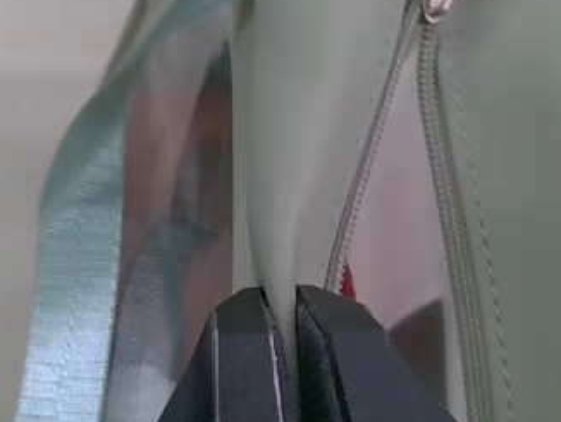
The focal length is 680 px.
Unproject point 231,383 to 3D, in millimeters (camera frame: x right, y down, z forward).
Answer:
(-5, 18, 68)

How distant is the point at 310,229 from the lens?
0.10m

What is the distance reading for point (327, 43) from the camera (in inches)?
4.13

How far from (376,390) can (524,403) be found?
1.83 inches

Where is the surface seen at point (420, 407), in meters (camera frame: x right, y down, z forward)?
(0.014, 0.019, 0.067)

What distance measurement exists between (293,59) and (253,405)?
5.5cm

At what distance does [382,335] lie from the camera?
0.08 m

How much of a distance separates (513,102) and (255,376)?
7.5cm

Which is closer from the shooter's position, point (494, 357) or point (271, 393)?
point (271, 393)

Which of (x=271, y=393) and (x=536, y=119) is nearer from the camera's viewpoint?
(x=271, y=393)

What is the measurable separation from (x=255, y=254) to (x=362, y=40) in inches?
1.57

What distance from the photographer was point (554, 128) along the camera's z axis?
0.394 feet

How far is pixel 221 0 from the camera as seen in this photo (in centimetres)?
11.3

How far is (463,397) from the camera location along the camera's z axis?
10.9 centimetres

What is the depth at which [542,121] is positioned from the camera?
120 mm

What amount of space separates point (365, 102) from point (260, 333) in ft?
0.15

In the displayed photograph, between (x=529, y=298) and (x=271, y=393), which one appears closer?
(x=271, y=393)

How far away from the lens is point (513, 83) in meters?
0.12

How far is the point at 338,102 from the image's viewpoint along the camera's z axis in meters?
0.10

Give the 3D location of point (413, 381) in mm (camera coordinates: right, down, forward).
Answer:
(14, 18, 70)

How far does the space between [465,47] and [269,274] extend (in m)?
0.06
